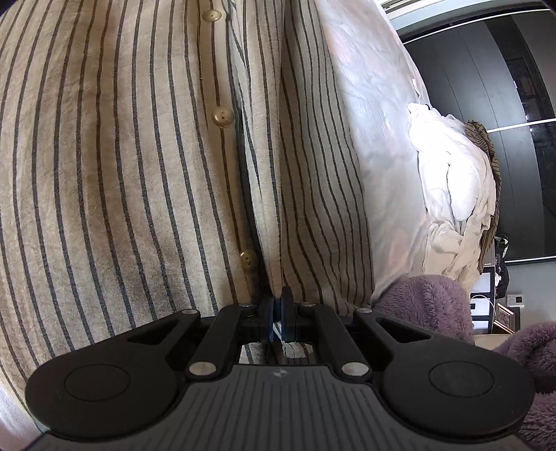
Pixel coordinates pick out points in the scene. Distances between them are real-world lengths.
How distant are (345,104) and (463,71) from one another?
1713mm

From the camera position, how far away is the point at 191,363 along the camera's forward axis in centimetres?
6.0

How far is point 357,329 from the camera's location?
0.086 metres

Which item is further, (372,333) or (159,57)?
(159,57)

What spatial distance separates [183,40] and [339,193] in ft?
0.619

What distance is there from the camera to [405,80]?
0.545m

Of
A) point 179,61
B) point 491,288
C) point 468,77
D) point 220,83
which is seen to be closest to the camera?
point 179,61

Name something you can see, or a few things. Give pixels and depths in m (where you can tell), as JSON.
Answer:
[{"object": "bed sheet", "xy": [379, 146], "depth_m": 0.335}, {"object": "brown striped cloth", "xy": [487, 146], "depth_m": 0.493}, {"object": "shirt", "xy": [139, 173], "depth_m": 0.114}, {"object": "fleece blanket", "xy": [427, 298]}]

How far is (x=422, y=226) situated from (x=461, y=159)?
0.215 m

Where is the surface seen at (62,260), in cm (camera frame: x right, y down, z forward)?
(-9.2, 1.2, 8.1)

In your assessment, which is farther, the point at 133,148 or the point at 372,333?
the point at 133,148

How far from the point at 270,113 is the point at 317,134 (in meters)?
0.092

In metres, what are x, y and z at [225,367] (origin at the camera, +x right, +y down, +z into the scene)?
(-0.014, 0.036, 0.060)

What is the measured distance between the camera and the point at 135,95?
11.7 cm

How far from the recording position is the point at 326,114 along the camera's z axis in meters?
0.239

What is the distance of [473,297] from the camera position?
92.4cm

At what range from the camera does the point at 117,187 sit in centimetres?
10.6

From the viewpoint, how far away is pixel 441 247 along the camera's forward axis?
45.6 cm
